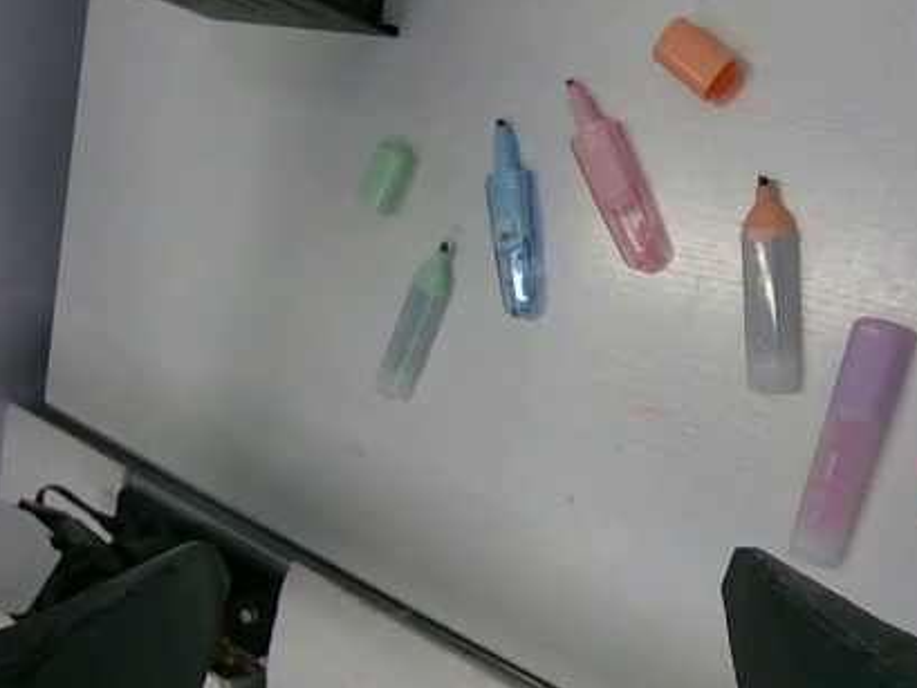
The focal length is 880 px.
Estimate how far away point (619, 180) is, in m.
0.457
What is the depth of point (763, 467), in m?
0.437
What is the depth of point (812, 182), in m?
0.413
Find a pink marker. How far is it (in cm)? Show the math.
Pixel: (610, 166)
Edge pixels: (572, 82), (657, 270)
Size in pixels = √((657 - 572)² + (270 - 82)²) = 206 px
Actual size ≈ 11.4 cm
Depth = focal length · actual size / size in pixels = 880 · 11.4 / 206 = 48.7 cm
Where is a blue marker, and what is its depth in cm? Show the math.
Pixel: (512, 187)
Edge pixels: (502, 119), (526, 317)
Size in pixels = √((526 - 502)² + (317 - 119)²) = 199 px
Actual size ≈ 11.4 cm
Depth = focal length · actual size / size in pixels = 880 · 11.4 / 199 = 50.4 cm
